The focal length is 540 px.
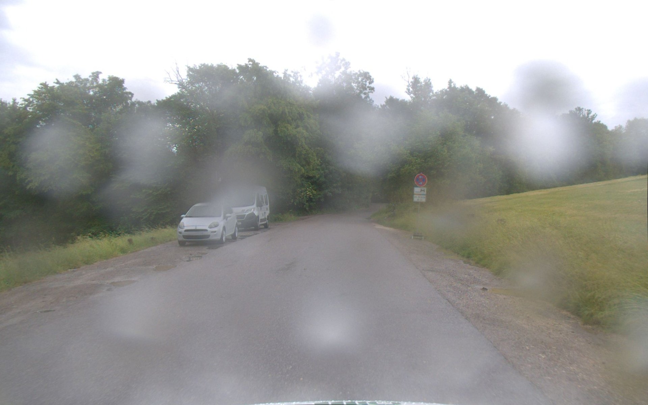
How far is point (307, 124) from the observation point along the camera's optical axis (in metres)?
49.2

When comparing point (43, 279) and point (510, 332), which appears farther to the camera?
point (43, 279)

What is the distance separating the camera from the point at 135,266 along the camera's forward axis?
502 inches

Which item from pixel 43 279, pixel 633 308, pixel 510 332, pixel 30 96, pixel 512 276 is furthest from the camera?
pixel 30 96

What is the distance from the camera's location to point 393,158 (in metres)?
39.0

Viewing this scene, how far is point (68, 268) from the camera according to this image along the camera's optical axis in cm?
1337

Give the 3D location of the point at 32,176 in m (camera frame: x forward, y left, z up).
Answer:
(46.31, 25.23, 1.88)

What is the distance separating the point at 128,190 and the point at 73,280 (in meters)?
43.8

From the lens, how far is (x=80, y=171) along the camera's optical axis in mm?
47277

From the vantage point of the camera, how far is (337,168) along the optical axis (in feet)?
217

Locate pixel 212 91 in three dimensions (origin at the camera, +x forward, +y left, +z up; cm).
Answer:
(5118, 1099, 960)

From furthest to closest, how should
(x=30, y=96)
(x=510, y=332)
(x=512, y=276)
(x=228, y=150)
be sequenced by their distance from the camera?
1. (x=30, y=96)
2. (x=228, y=150)
3. (x=512, y=276)
4. (x=510, y=332)

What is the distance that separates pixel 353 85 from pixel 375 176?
36151mm

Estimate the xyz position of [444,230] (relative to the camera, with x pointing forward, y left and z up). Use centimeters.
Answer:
(2336, -495, -127)

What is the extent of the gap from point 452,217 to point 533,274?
12.3 metres

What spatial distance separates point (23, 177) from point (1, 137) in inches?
214

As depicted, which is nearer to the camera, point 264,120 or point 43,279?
point 43,279

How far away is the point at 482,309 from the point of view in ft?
26.4

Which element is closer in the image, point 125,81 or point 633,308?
point 633,308

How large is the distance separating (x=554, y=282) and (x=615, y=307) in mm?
3131

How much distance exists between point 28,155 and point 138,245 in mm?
34357

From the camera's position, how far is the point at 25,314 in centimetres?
763

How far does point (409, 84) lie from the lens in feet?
221
